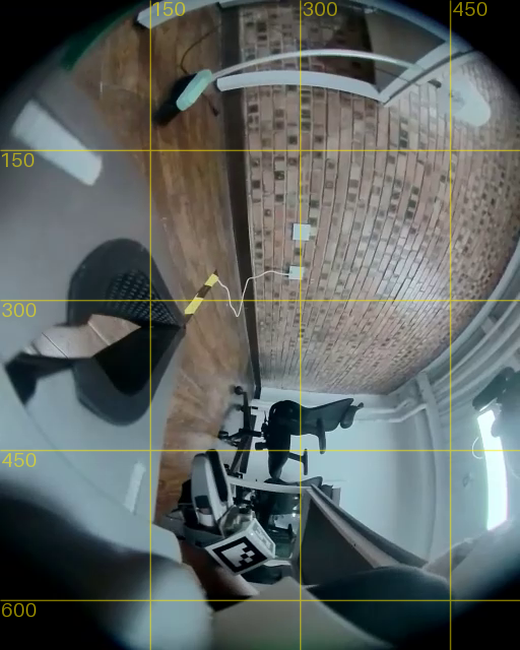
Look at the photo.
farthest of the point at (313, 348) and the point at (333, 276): The point at (313, 348)
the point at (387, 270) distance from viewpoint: 78.9 centimeters
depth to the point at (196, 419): 57.8 centimeters
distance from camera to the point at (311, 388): 218.6 centimeters
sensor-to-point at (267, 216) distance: 72.4 centimeters
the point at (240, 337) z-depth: 119.3 centimeters
